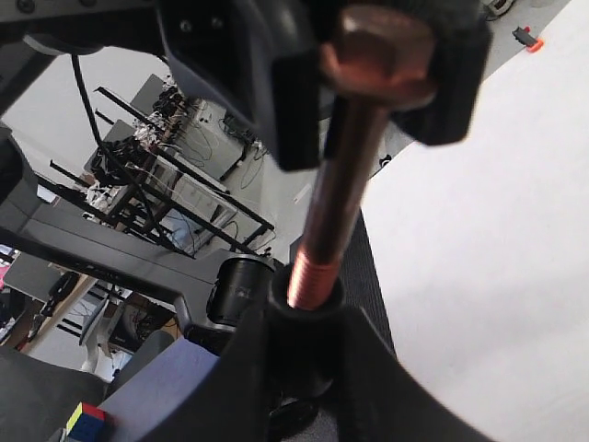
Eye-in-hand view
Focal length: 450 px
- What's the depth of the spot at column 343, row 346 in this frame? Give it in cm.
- 9.6 cm
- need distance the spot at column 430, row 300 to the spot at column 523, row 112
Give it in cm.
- 23.8 cm
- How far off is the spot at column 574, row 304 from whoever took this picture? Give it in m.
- 0.344 m
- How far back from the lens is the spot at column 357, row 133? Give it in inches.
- 2.9 in
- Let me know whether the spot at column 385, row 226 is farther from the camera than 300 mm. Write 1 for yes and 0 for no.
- 1
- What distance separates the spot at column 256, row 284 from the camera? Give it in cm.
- 46.1 cm
